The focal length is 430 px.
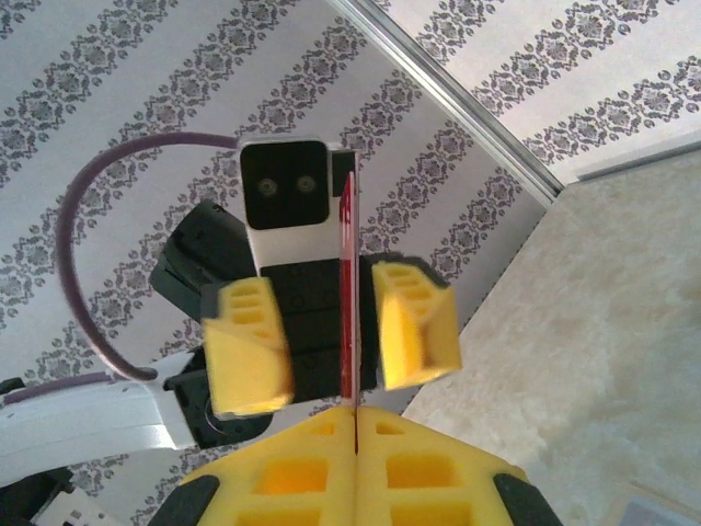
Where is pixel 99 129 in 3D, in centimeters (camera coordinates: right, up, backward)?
(-39.9, 21.9, -67.7)

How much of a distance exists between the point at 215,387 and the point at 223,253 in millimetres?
139

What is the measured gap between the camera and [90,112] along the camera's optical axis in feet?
2.211

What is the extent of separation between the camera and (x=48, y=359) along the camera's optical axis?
0.664 meters

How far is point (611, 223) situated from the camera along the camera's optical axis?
0.585m

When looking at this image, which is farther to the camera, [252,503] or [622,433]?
[622,433]

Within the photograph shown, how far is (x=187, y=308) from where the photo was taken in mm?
292

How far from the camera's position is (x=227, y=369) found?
0.143 metres

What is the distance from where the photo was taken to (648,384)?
380mm

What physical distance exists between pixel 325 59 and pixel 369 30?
9.7cm

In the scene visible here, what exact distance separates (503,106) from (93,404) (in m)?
0.745

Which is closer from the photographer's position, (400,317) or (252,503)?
(252,503)

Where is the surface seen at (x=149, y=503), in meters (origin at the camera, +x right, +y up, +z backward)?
(-0.329, -0.385, -0.696)

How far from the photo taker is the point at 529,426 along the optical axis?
0.463 metres

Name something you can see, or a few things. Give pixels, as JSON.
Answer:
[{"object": "card", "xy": [348, 288]}]

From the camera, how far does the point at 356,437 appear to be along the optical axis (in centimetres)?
7.6

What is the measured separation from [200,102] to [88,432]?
0.564m

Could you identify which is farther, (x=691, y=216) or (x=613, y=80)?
(x=613, y=80)
